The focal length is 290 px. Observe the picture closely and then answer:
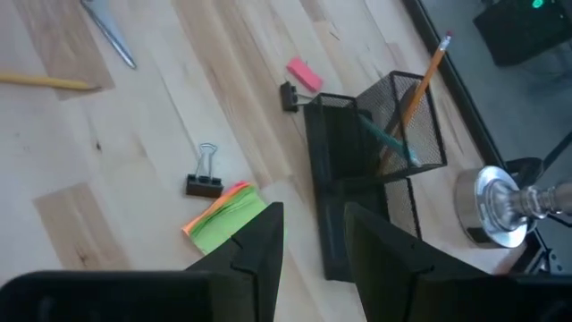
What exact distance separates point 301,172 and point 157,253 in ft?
0.561

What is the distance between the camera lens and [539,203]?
38.6 cm

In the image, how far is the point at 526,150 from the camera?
222.8 cm

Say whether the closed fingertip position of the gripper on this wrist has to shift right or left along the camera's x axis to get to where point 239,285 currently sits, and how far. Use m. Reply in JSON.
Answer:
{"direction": "left", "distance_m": 0.018}

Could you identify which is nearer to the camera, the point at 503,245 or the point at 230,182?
the point at 230,182

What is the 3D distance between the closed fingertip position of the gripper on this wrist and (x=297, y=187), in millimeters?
222

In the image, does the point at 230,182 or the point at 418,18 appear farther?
the point at 418,18

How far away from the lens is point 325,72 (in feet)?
1.290

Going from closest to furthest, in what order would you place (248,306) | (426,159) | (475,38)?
1. (248,306)
2. (426,159)
3. (475,38)

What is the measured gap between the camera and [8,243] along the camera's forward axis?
0.214 metres

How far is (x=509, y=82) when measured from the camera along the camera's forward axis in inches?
93.18

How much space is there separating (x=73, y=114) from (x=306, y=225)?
9.83 inches

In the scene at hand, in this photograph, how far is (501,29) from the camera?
7.319 ft

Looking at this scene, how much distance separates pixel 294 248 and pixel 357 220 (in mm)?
235

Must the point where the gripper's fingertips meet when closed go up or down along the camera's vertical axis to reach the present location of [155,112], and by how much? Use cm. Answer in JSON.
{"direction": "up", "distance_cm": 6.7}

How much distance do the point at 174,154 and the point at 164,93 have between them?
0.212ft

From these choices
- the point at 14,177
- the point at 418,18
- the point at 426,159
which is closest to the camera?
the point at 14,177

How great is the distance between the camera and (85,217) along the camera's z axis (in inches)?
9.37

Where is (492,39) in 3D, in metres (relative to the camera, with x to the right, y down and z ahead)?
(1.655, -0.982, 2.302)

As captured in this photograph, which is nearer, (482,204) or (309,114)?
(309,114)

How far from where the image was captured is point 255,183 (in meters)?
0.311

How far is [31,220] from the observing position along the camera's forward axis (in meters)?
0.223

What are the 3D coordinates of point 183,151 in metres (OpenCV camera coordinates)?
(-0.103, -0.010, 0.286)

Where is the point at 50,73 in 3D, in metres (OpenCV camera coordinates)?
(-0.209, -0.078, 0.252)

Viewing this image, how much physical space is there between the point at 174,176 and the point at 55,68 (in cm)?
14.1

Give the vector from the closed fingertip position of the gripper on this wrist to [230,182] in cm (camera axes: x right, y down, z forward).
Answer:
(-6.9, 0.3, 19.0)

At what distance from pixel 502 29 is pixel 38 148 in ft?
9.601
